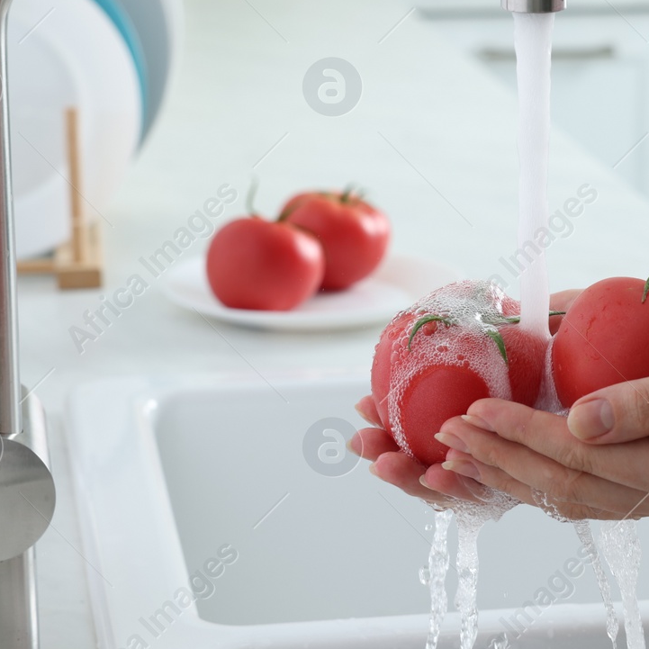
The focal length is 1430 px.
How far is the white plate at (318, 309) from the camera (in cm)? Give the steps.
Edge pixels: (159, 282), (454, 280)
Physical size ≈ 25.1 cm
Size in pixels = sqrt((454 - 159)^2 + (282 - 280)^2) = 295 px
Distance from the camera = focal length * physical size / size in pixels = 1430 * 25.1 / 295 = 121.7 cm
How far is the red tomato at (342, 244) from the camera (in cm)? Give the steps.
Edge pixels: (303, 191), (359, 281)
Physical size ≈ 9.1 cm
Size in pixels = sqrt((359 - 303)^2 + (281 - 191)^2) = 106 px
Distance from the camera = focal length * physical size / size in pixels = 1430 * 9.1 / 106 = 122.8 cm
